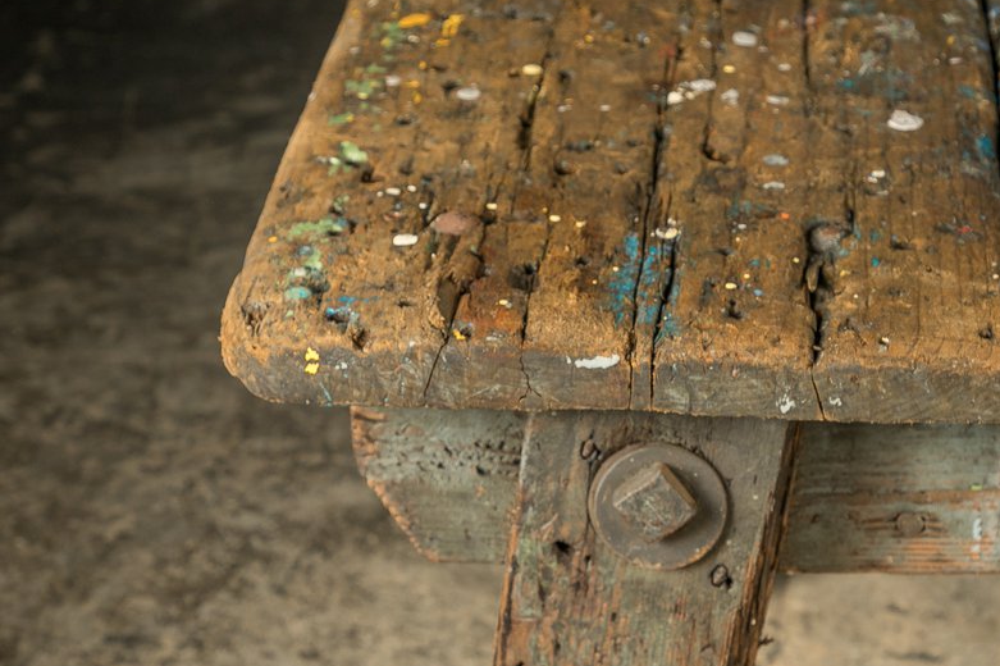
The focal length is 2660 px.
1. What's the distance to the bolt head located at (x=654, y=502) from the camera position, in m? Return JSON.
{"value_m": 0.938}
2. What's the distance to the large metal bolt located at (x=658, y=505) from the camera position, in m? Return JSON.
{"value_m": 0.938}
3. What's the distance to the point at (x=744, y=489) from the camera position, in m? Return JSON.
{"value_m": 0.955}
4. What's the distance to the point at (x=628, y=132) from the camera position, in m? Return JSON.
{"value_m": 1.003}
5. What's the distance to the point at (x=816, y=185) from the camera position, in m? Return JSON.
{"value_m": 0.977}
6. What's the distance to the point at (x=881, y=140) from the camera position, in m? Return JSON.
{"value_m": 1.000}
